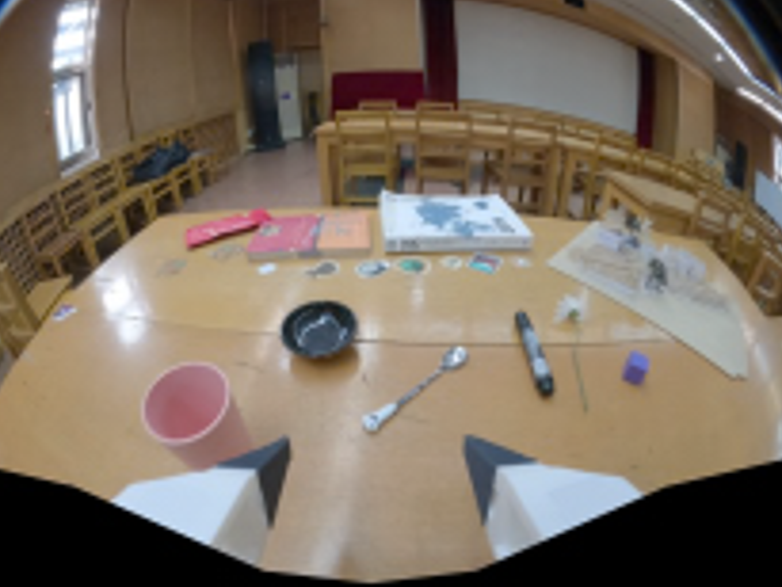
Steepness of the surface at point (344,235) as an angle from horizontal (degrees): 1
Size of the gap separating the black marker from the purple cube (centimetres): 11
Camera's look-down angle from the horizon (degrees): 36
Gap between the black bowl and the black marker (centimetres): 20
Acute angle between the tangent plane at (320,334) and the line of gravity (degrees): 83
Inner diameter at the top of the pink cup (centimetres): 7
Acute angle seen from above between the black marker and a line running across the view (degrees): 90
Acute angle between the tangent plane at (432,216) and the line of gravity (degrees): 87
